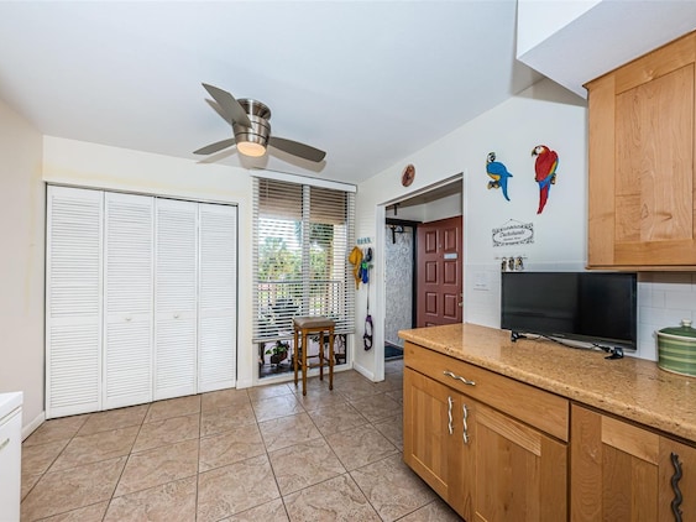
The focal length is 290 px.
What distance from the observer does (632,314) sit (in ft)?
4.19

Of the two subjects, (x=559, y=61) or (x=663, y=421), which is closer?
(x=663, y=421)

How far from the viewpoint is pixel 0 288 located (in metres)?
2.11

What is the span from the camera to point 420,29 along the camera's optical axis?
139cm

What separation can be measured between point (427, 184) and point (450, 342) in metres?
1.58

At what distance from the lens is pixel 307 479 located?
1.87 metres

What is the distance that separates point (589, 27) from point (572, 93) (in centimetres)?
62

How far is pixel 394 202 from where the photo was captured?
327cm

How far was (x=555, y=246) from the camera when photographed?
168 cm

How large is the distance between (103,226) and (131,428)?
6.04 ft

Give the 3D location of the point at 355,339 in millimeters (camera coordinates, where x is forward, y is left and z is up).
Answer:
(3947, -109, -1072)

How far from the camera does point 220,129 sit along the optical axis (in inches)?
96.5

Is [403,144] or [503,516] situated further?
[403,144]

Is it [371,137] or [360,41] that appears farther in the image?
[371,137]

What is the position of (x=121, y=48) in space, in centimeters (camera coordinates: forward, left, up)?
(156, 119, 112)

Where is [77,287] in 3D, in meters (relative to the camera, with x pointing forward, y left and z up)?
(2.73, 2.49, -0.25)

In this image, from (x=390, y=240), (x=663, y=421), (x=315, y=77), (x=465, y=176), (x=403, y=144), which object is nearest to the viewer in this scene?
(x=663, y=421)

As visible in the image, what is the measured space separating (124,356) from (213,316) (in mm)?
848

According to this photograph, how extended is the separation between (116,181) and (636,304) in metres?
3.98

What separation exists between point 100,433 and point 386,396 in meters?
2.52

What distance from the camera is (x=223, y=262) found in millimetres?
3300

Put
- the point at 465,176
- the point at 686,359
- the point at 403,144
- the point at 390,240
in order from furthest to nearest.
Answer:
the point at 390,240 → the point at 403,144 → the point at 465,176 → the point at 686,359

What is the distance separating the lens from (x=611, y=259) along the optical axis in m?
1.26
